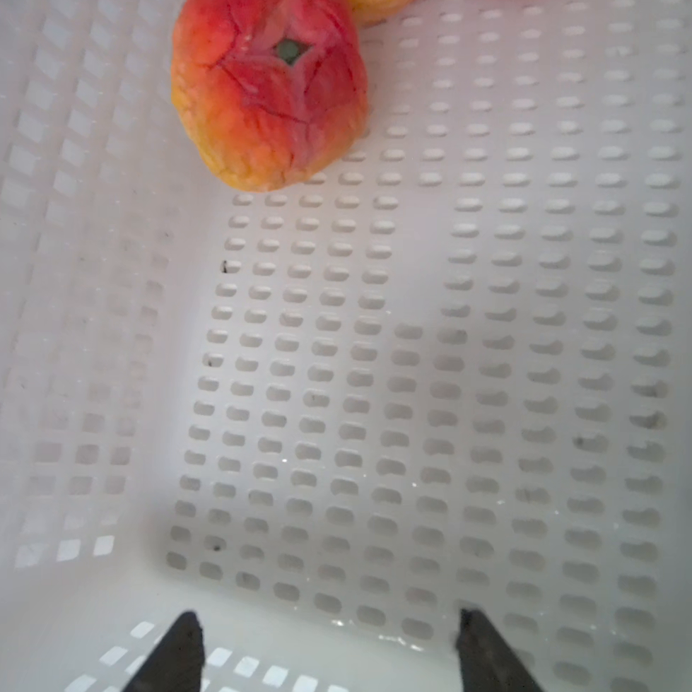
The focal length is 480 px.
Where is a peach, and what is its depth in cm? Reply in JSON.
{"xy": [269, 71], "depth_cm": 15.8}
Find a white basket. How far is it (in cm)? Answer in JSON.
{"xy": [571, 371], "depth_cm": 16.0}
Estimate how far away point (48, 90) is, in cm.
15.7
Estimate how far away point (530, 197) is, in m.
0.17
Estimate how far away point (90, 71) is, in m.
0.17
